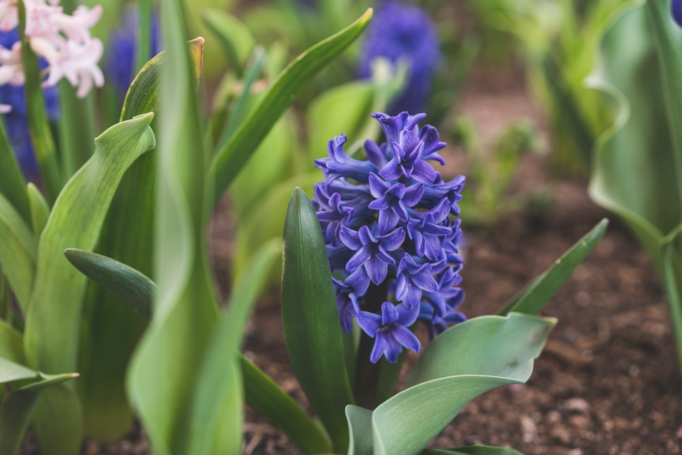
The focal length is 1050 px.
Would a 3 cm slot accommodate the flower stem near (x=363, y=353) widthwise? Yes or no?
Yes
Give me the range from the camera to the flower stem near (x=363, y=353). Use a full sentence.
The distance between the lens and the flower stem near (x=363, y=353) is 48.4 cm.
